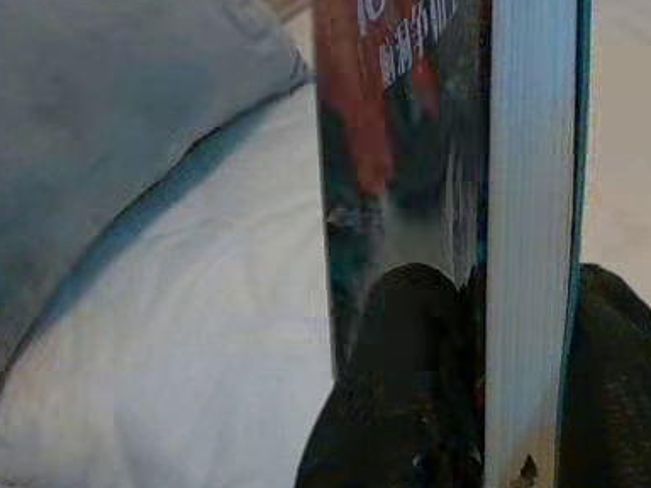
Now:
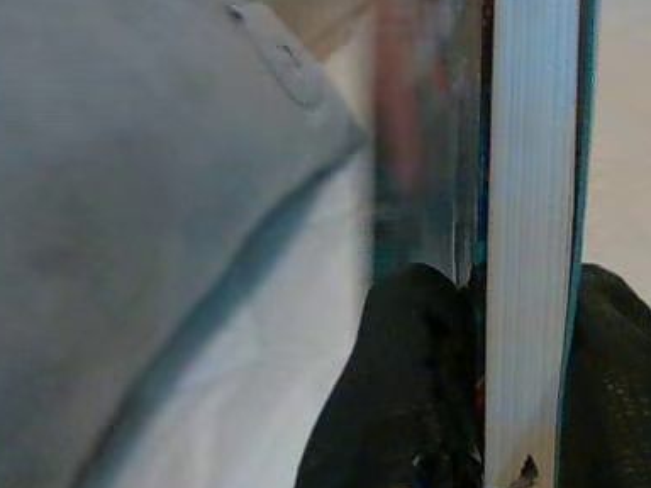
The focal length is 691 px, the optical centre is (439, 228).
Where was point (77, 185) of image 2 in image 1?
[64, 67]
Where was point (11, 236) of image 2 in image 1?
[16, 94]
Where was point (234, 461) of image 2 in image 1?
[176, 281]
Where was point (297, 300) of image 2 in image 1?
[238, 184]
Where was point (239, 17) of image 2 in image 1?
out of view
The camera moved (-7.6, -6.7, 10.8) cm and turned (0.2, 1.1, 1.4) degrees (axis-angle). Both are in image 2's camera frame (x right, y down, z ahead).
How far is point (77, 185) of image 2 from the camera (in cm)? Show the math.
Match in image 1: (64, 67)
Lens distortion: small
Without the rotation = (64, 67) rotated by (-0.2, -1.1, -1.4) degrees = (43, 77)
Disparity in y = 77 - 185 = -108 px
Pixels from centre = 77 - 228 = -151 px
Depth = (focal length × move down - pixels from centre × move ahead) / disparity = (691 × (-6.7) - (-151) × 10.8) / (-108) = (-4629.7 - (-1630.8)) / (-108) = -2998.9 / (-108) = 27.8 cm
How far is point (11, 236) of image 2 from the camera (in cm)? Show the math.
Match in image 1: (16, 94)
Lens distortion: small
Without the rotation = (16, 94) rotated by (-0.2, -1.1, -1.4) degrees = (-5, 106)
Disparity in y = 106 - 236 = -130 px
Pixels from centre = 106 - 228 = -122 px
Depth = (focal length × move down - pixels from centre × move ahead) / disparity = (691 × (-6.7) - (-122) × 10.8) / (-130) = (-4629.7 - (-1317.6)) / (-130) = -3312.1 / (-130) = 25.5 cm
